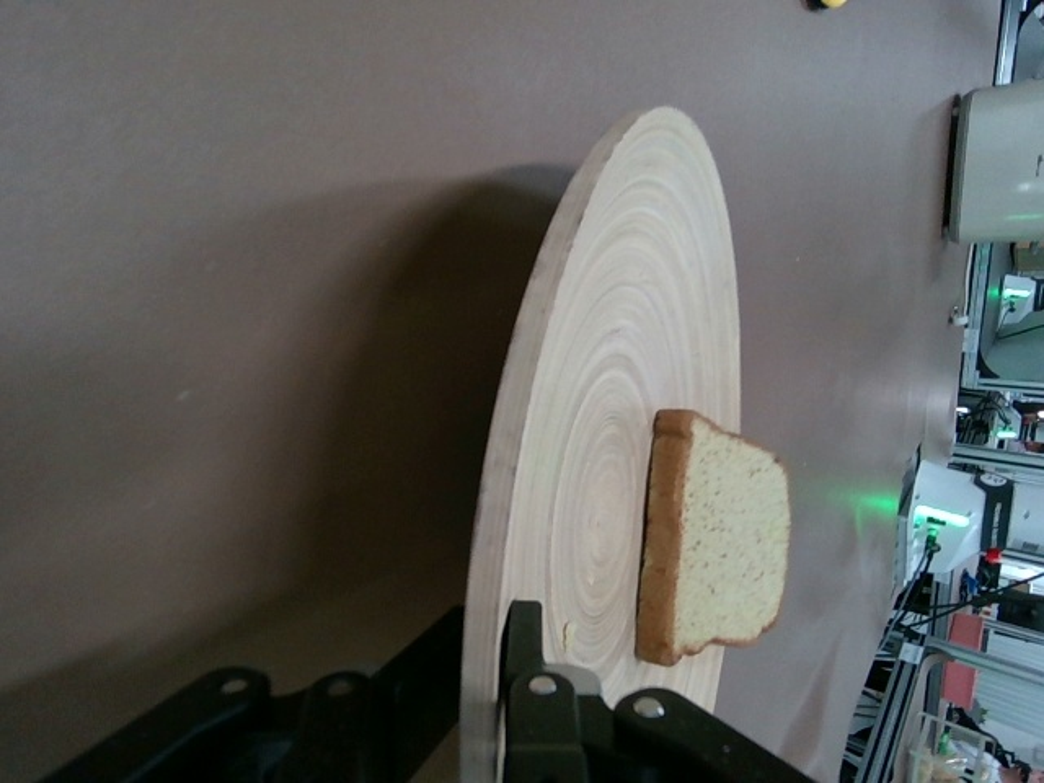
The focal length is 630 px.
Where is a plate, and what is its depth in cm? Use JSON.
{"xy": [604, 358], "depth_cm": 20.6}
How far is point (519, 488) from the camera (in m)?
0.13
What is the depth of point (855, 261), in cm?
63.8
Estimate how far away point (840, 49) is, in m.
0.52
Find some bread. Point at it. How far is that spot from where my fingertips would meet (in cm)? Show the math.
Where the fingertips would meet: pixel (487, 637), depth ≈ 16.4 cm
Bread: pixel (725, 548), depth ≈ 26.5 cm
Ahead = object depth - fingertip depth = 26.5 - 16.4 = 10.1 cm
Right of the fingertips ≈ 9.4 cm
Down from the fingertips ≈ 0.1 cm
Straight-line distance = sqrt(ahead^2 + right^2 + down^2) = sqrt(10.1^2 + 9.4^2 + 0.1^2) = 13.8 cm
